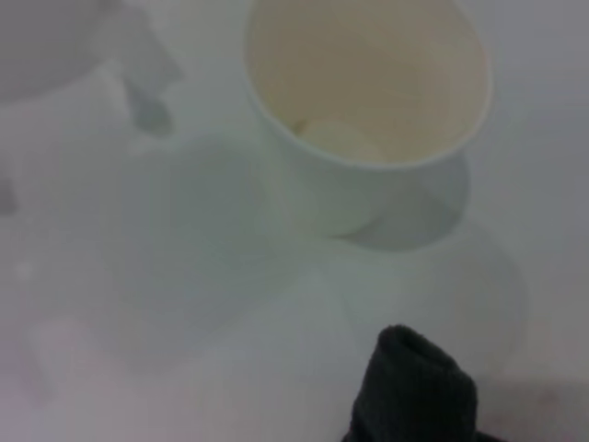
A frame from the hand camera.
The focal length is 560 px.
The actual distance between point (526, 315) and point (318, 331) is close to 8.8 centimetres.
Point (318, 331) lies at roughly 22.2 centimetres from the camera.
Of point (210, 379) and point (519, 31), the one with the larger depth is point (519, 31).
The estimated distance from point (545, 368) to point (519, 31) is 16.8 centimetres.
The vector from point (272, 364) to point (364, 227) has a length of 6.9 centimetres.
